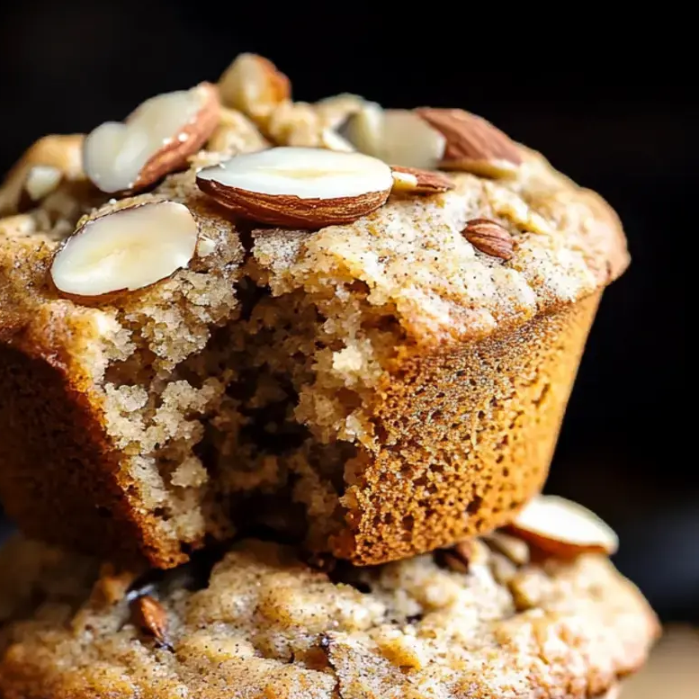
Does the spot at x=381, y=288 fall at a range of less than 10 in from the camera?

yes

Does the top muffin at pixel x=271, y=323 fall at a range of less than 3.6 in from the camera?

no

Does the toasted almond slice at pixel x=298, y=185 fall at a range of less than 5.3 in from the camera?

no

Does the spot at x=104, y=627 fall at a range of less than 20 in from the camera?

yes

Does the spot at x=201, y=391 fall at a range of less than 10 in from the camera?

yes

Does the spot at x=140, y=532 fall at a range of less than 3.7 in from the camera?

no

